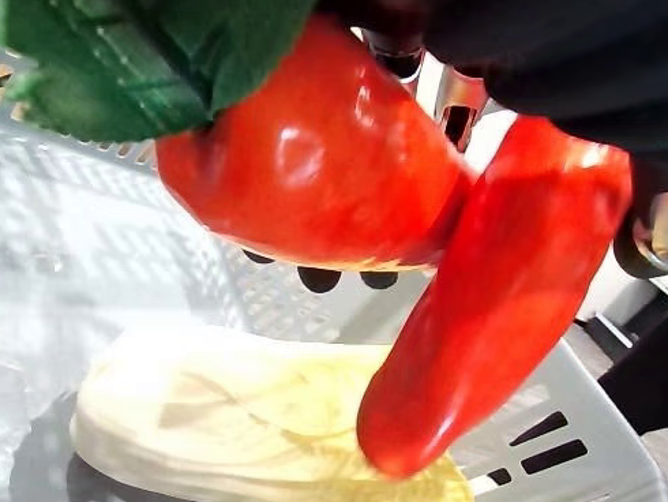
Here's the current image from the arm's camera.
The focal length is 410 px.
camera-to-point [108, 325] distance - 25.6 cm.
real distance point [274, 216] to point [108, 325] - 22.7 cm.
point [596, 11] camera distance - 4.9 cm.
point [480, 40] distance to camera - 5.6 cm.
